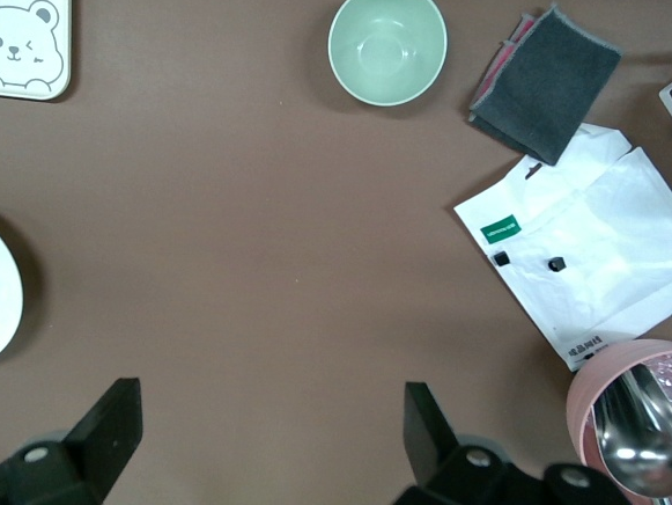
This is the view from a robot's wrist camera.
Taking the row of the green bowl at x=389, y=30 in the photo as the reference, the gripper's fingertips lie below it.
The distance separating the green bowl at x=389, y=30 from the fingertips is 44 cm.
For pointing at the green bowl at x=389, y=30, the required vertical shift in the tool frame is up.
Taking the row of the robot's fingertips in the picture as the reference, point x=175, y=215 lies above it.
